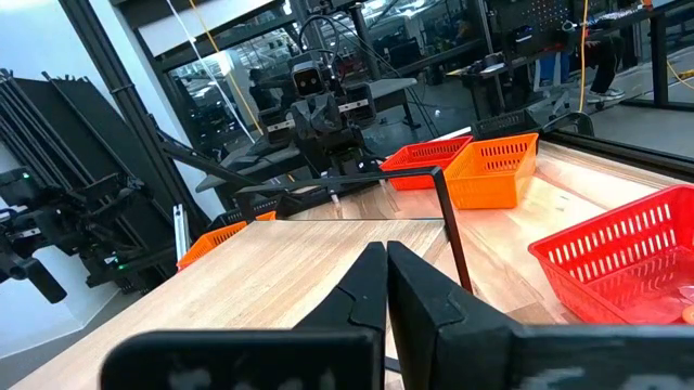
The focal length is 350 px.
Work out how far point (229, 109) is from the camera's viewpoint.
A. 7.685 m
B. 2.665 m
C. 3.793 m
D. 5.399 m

C. 3.793 m

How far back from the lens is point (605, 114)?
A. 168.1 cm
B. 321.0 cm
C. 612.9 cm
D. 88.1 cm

B. 321.0 cm

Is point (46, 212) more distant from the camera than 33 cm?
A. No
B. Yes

B. Yes

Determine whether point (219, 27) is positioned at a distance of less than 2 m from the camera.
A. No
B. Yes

A. No

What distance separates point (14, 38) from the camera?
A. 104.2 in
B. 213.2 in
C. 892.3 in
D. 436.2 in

A. 104.2 in

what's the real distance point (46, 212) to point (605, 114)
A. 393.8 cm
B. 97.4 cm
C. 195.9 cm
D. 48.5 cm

A. 393.8 cm

